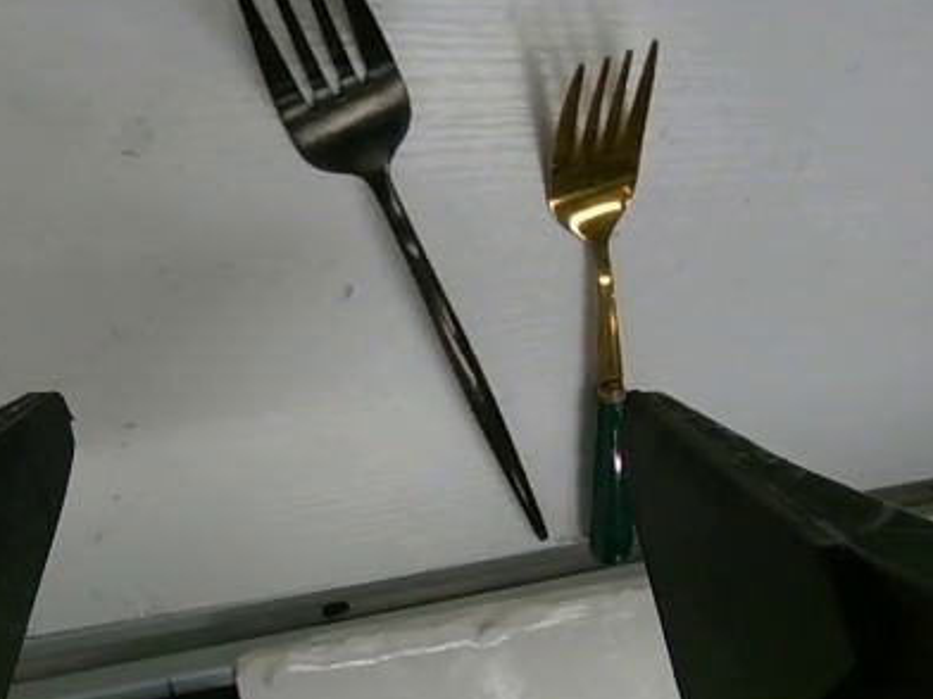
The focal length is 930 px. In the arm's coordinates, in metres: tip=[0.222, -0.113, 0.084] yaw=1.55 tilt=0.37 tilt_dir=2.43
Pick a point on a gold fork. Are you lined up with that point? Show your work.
Gold fork: pixel (593, 165)
Spot straight below the gripper: (270, 204)
Gap right in the image ≈ 0.077 m
Gap up in the image ≈ 0.001 m
Image right, in the arm's axes = (cos(yaw), sin(yaw)) = (cos(1.55), sin(1.55)) = (0.021, 1.000)
Image up, in the arm's axes = (-sin(yaw), cos(yaw)) = (-1.000, 0.021)
Move = gap right · image right + gap up · image up = 0.077 · (0.021, 1.000) + 0.001 · (-1.000, 0.021) = (0.001, 0.077) m
New position = tip + move = (0.222, -0.113) + (0.001, 0.077) = (0.223, -0.036) m
Distance to move = √(0.001² + 0.077²) = 0.077 m
Lined up (within 0.02 m)? 0.077 ≥ 0.02, so no
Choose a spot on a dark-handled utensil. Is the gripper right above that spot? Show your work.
Dark-handled utensil: pixel (346, 129)
Spot straight below the gripper: (270, 204)
Gap right in the image ≈ 0.017 m
Gap up in the image ≈ 0.017 m
Image right, in the arm's axes = (cos(yaw), sin(yaw)) = (cos(1.55), sin(1.55)) = (0.021, 1.000)
Image up, in the arm's axes = (-sin(yaw), cos(yaw)) = (-1.000, 0.021)
Move = gap right · image right + gap up · image up = 0.017 · (0.021, 1.000) + 0.017 · (-1.000, 0.021) = (-0.017, 0.017) m
New position = tip + move = (0.222, -0.113) + (-0.017, 0.017) = (0.205, -0.096) m
Distance to move = √((-0.017)² + 0.017²) = 0.024 m
Lined up (within 0.02 m)? 0.024 ≥ 0.02, so no
